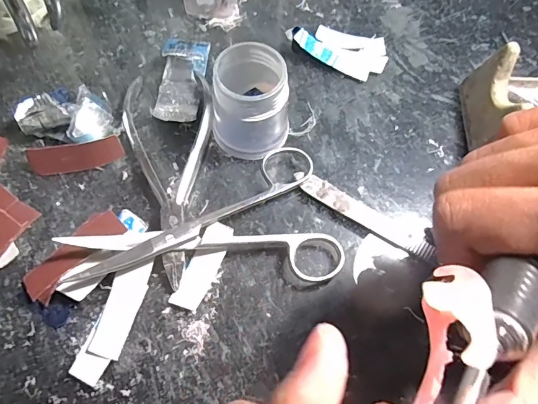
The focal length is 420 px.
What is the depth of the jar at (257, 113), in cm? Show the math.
Edges: (250, 41), (250, 159)
Real size across the line of sight ≈ 6.5 cm
Size in the image = 159 − 41 = 118 px
Depth = focal length × real size ÷ size in the image = 420 × 6.5 ÷ 118 = 23.1 cm
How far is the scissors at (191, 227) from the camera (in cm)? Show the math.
Edges: (59, 282), (307, 156)
Real size across the line of sight ≈ 14.3 cm
Size in the image = √((307 − 59)² + (282 − 156)²) = 278 px
Depth = focal length × real size ÷ size in the image = 420 × 14.3 ÷ 278 = 21.6 cm
